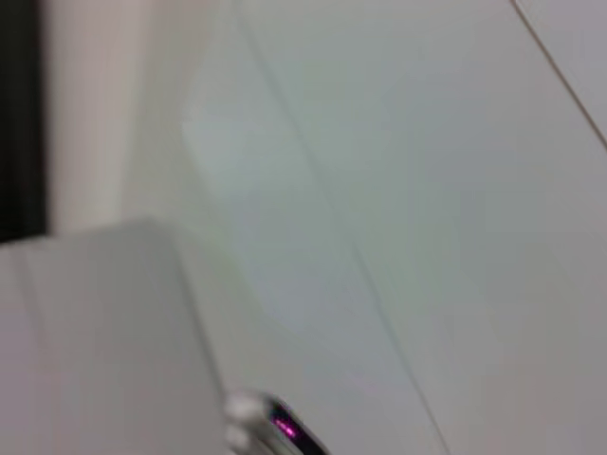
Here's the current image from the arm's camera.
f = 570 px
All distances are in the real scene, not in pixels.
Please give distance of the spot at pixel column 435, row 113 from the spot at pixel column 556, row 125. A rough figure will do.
0.13 m
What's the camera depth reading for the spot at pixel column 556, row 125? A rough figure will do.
0.44 m
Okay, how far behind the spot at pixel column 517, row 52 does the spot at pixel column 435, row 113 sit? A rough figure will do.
0.09 m
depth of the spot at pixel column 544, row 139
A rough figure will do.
0.45 m
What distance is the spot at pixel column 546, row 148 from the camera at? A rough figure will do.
0.45 m
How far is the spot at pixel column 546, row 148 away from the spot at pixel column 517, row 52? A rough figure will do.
0.08 m
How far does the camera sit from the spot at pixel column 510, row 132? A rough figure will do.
0.48 m
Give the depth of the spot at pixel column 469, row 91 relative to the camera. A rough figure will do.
0.50 m
